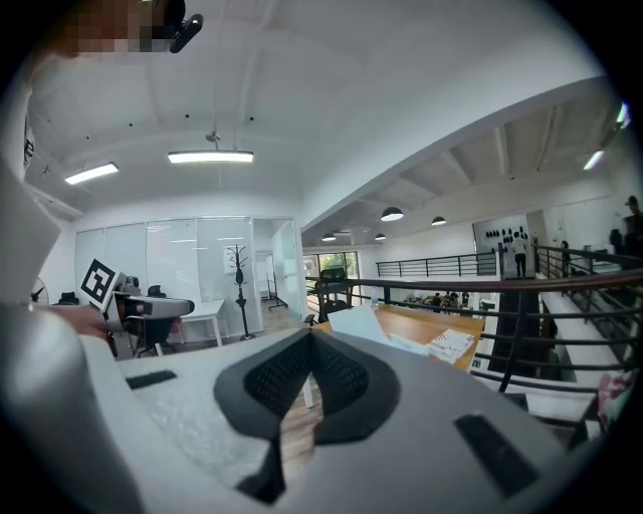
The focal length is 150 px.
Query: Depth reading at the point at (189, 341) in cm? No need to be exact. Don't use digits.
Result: two hundred twelve centimetres
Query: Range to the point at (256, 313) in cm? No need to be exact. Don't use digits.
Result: two hundred eighty-seven centimetres
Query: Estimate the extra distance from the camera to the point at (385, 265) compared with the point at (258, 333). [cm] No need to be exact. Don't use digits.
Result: five hundred twelve centimetres
